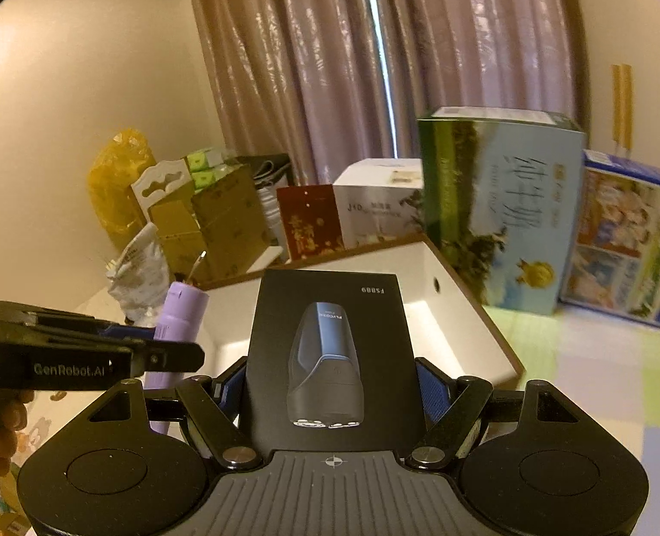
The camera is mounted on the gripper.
Seen from the camera, the black box at pixel (x=330, y=332) lies at a depth of 5 in.
In camera coordinates, pixel (x=332, y=268) has a depth of 17 in.
The z-distance from the camera to pixel (x=217, y=219) is 45 in.
The distance between the lens and pixel (x=542, y=301) is 15 in.
When pixel (x=354, y=176) and pixel (x=420, y=68) are compared by distance to the camera, the closer is pixel (x=354, y=176).
The image puts pixel (x=498, y=178) at a depth of 13 in.
From where the picture was taken, pixel (x=284, y=27) is about 47 in away.
